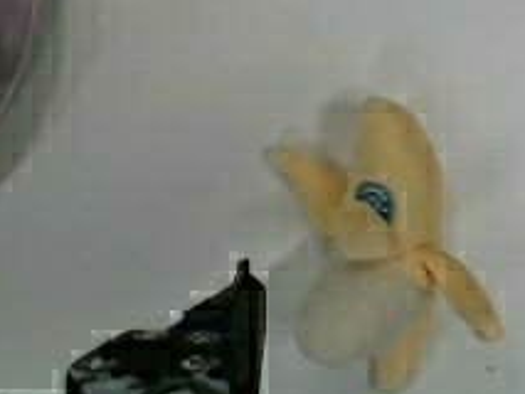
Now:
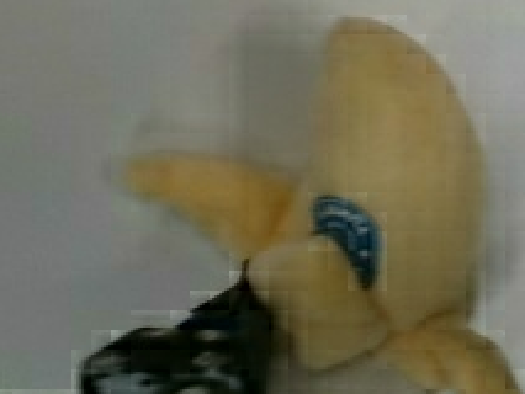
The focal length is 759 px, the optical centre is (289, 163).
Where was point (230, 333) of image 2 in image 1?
on the gripper
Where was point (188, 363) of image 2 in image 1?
on the gripper
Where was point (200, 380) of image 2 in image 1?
on the gripper
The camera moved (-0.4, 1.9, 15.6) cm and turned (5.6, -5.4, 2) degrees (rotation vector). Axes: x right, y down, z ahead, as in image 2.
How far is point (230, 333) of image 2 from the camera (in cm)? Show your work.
Match in image 1: it moves with the camera, so can't triangulate
Depth by eye ≈ 12.7 cm
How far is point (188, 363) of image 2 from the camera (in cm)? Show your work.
Match in image 1: it moves with the camera, so can't triangulate
Depth by eye ≈ 11.6 cm
